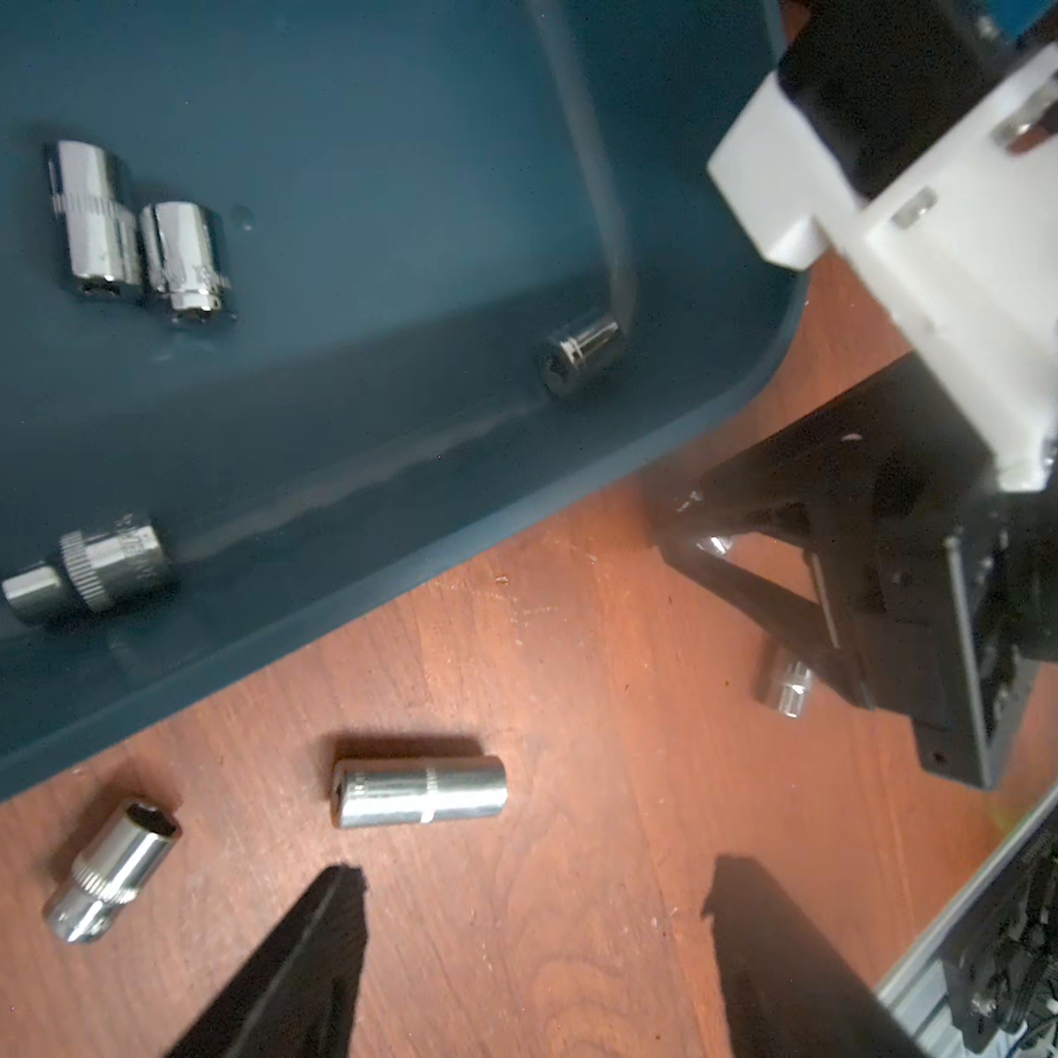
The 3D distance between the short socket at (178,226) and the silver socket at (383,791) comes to 136 mm.
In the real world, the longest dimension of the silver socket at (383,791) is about 49 mm.
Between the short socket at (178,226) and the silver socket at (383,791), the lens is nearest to the short socket.
